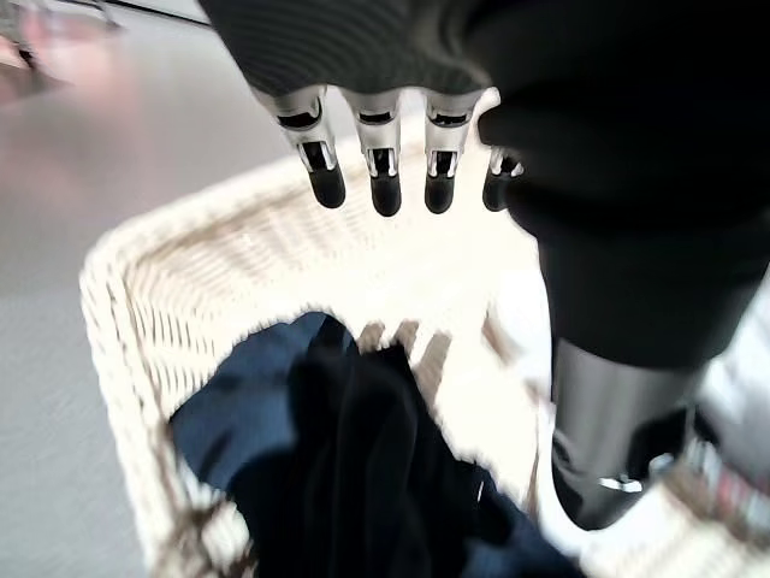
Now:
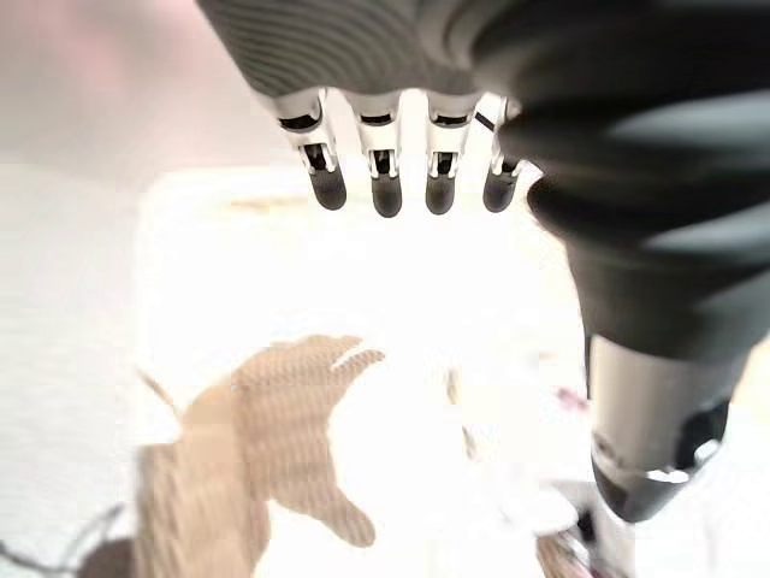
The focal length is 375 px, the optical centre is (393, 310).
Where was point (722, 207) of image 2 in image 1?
on the gripper
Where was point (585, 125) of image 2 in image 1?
on the gripper
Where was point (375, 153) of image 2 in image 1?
on the gripper
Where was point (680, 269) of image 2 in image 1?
on the gripper
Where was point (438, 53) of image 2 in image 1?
on the gripper
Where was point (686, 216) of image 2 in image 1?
on the gripper
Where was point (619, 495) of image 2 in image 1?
on the gripper
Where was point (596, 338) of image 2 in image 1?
on the gripper
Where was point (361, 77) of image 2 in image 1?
on the gripper
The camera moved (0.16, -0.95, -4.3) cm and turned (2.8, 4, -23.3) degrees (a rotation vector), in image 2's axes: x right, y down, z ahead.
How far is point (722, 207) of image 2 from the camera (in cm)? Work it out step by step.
Match in image 1: it moves with the camera, so can't triangulate
Depth ~ 5.4 cm
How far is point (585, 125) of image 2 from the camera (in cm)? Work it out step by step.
Match in image 1: it moves with the camera, so can't triangulate
Depth ~ 5.4 cm
